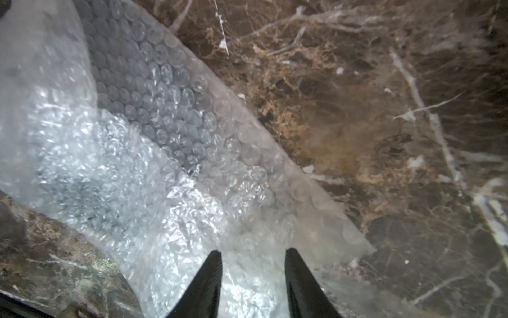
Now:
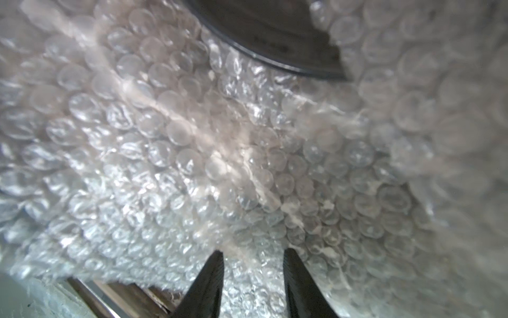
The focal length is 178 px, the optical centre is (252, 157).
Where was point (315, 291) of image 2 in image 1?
on the gripper
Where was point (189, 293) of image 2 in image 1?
on the gripper
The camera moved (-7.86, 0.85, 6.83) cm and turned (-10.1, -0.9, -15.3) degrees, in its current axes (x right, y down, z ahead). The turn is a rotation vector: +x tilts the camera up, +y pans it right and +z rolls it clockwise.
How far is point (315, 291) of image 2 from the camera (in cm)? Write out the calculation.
In image 1: it moves with the camera, so can't triangulate
Depth ≈ 6.6 cm
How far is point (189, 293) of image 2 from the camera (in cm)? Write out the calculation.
In image 1: it moves with the camera, so can't triangulate
Depth ≈ 6.6 cm
